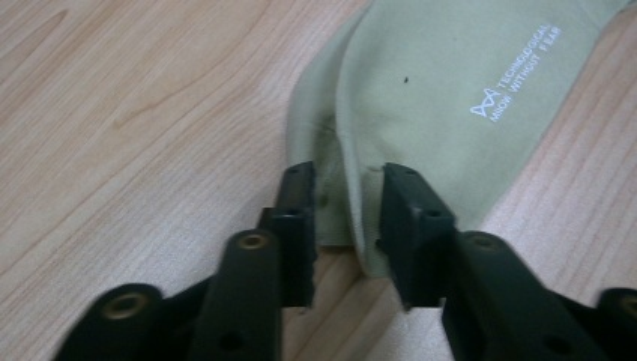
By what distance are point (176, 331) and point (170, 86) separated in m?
0.103

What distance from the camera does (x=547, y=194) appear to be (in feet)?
0.387

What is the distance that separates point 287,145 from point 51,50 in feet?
0.369

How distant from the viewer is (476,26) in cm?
12.4

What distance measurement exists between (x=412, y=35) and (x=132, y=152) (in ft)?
0.371

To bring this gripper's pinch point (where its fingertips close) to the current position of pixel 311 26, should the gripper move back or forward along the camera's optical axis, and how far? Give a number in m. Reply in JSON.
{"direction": "forward", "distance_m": 0.025}

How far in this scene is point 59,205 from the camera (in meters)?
0.121

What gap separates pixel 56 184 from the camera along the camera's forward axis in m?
0.123

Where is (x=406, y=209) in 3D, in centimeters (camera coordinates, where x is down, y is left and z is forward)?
(0.7, -2.0, 7.6)

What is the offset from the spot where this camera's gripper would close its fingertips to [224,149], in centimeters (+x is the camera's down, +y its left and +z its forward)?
(-1.9, 4.6, 1.1)

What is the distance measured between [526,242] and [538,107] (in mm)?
53

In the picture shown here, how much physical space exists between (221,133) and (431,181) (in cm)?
7.9

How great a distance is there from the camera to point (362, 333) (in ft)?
0.353

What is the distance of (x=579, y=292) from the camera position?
0.358 feet

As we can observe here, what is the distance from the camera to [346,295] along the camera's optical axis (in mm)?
110

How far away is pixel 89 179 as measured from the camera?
12.3cm

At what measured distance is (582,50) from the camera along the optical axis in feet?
0.432

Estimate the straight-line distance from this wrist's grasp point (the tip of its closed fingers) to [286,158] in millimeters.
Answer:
29

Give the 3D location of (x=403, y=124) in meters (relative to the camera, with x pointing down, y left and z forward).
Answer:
(-0.018, -0.027, 0.105)

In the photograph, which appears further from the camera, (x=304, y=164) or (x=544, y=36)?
(x=544, y=36)

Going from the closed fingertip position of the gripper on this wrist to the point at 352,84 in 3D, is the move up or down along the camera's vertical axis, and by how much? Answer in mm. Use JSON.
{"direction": "up", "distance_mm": 38}

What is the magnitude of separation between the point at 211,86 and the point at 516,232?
0.128m

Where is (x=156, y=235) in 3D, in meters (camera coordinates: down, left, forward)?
(0.020, 0.058, 0.117)

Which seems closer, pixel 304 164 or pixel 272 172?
pixel 304 164
